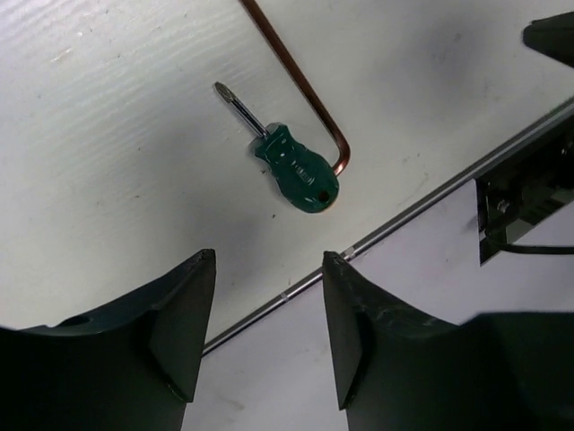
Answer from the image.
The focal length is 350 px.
1. distance camera the thin copper-brown hex key
Tell me briefly.
Depth: 188 millimeters.
2. Would lining up on the screwdriver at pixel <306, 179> mean heading right? Answer yes or no.
Yes
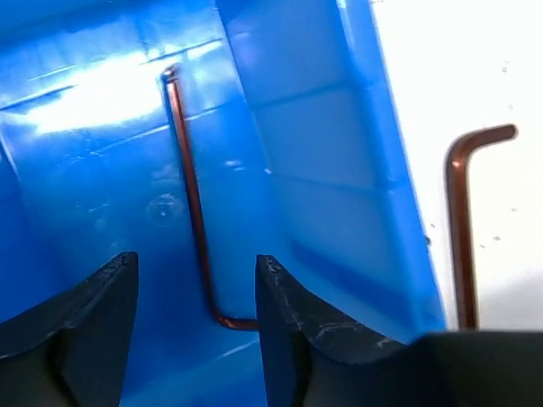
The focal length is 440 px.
3. distance camera the thin copper-brown hex key at pixel <470, 142>
Tell me briefly.
Depth: 270 millimeters.
4. Would lining up on the thin copper-brown hex key at pixel <470, 142> mean heading right? Answer yes or no.
Yes
